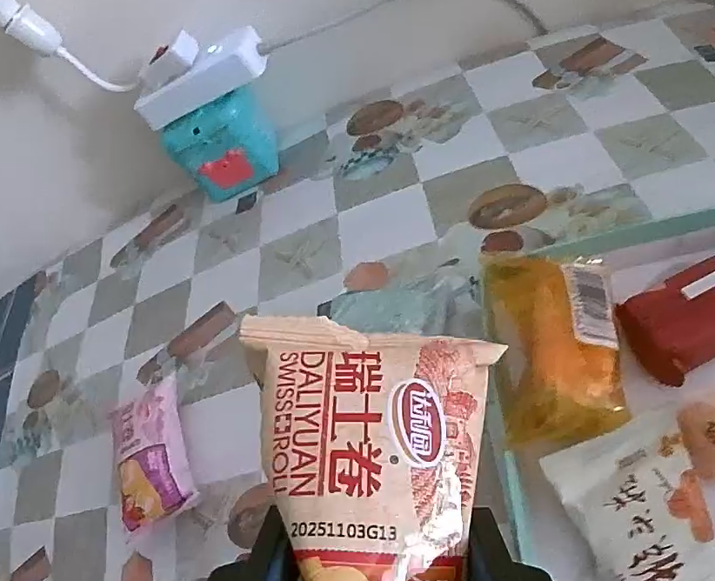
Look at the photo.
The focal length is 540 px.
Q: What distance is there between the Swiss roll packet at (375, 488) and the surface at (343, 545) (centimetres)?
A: 1.3 cm.
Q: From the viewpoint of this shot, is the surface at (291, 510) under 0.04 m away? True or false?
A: False.
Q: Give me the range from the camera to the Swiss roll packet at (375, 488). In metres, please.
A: 0.097 m.
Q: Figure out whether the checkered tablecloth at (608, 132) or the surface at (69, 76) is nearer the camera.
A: The checkered tablecloth at (608, 132).
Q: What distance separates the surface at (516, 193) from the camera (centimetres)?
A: 34.7 cm.
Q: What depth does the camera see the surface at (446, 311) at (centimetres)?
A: 31.0 cm.
